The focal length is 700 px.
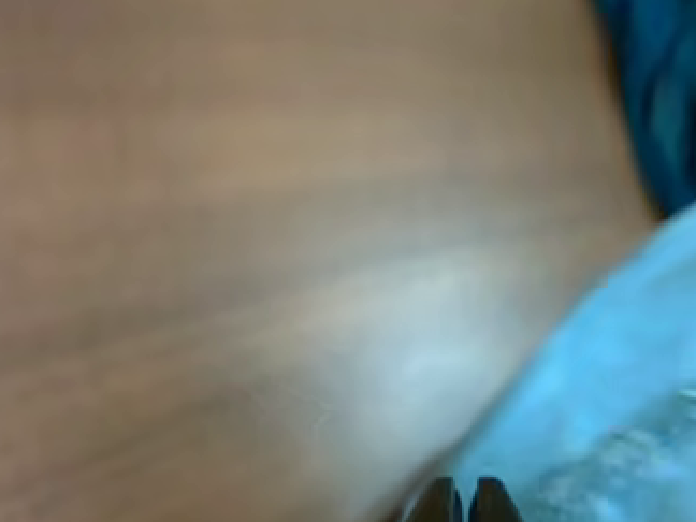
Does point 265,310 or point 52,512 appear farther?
point 265,310

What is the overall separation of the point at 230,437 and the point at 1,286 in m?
0.10

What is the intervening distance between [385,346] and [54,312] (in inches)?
6.04

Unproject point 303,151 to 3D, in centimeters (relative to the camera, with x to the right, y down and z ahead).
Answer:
(-2.1, -5.6, 37.0)

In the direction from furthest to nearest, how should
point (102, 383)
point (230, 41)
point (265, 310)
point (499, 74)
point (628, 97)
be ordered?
point (628, 97) > point (499, 74) > point (230, 41) > point (265, 310) > point (102, 383)

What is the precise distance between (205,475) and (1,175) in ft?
0.47

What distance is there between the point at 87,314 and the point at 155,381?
0.04 metres

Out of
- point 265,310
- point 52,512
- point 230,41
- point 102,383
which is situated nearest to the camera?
point 52,512

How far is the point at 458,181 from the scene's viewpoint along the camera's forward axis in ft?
1.40

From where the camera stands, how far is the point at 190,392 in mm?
307

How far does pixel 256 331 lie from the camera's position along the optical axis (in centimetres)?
33.0

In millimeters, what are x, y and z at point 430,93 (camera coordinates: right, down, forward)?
(52, -104, 433)

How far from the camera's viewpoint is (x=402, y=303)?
0.38 m

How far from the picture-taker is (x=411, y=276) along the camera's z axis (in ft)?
1.27

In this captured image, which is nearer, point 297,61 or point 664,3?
point 297,61

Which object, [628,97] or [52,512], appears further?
[628,97]

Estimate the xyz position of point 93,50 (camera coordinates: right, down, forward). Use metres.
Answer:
(-0.108, -0.091, 0.324)

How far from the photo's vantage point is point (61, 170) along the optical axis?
0.996 feet

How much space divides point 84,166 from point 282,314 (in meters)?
0.10

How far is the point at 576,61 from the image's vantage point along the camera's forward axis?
53.7 centimetres

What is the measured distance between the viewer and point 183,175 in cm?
33.1

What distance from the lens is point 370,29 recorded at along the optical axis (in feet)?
1.38

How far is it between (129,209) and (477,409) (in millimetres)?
208
